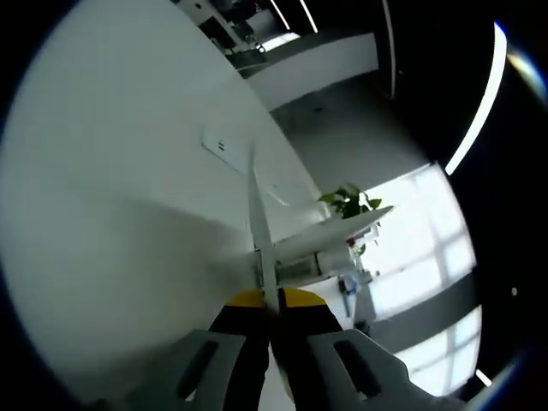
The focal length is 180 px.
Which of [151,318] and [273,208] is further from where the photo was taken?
[273,208]

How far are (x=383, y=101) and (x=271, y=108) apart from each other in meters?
2.06

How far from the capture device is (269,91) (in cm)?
224.6

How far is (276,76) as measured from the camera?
205.2cm

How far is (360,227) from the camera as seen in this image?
0.18 meters

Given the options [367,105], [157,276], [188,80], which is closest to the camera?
[157,276]

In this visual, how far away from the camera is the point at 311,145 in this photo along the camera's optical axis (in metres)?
2.83

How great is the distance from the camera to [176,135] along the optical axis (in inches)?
6.93

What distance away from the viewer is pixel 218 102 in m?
0.32

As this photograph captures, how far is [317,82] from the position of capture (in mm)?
2218

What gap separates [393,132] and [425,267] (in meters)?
2.09

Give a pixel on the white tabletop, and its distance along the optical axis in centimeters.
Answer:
(121, 214), 9.2 centimeters

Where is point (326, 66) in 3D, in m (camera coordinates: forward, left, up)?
(1.973, -0.710, 1.996)

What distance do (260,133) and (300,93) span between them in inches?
94.53

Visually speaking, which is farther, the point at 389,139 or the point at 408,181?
the point at 389,139

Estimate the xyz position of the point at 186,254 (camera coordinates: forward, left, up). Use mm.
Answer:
(138, 78, -42)

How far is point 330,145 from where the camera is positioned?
2.69 m

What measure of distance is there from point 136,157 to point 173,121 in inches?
3.33
